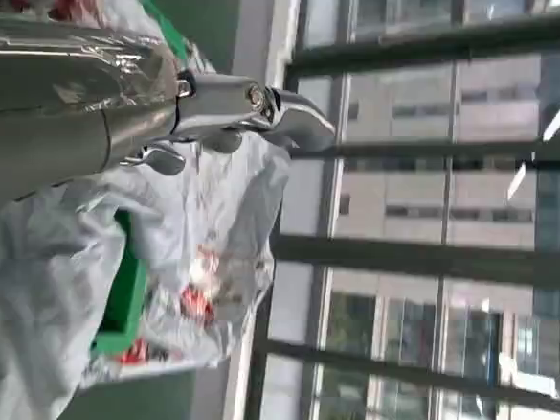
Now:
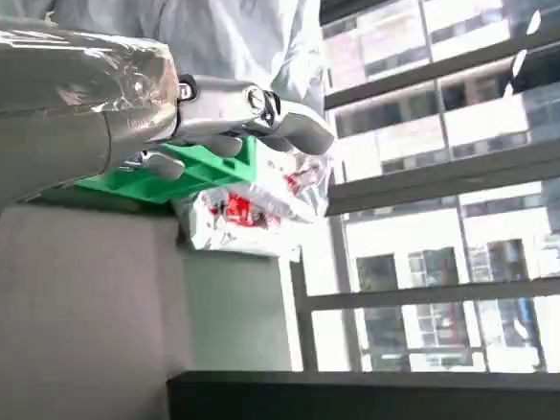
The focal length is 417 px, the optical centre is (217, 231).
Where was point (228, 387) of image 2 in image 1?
out of view
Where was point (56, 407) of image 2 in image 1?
out of view
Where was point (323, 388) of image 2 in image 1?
out of view
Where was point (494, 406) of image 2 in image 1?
out of view
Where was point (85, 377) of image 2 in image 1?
out of view
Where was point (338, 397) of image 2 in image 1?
out of view
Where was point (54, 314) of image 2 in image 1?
out of view
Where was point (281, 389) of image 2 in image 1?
out of view
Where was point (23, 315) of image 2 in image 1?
out of view
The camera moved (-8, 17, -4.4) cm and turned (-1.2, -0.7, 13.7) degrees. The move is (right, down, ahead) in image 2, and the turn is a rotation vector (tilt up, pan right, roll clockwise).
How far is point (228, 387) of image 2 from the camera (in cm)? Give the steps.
Match in image 1: out of view, so can't triangulate
Depth ≈ 32.3 cm
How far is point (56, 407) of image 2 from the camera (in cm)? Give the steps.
Match in image 1: out of view, so can't triangulate
Depth ≈ 26.1 cm
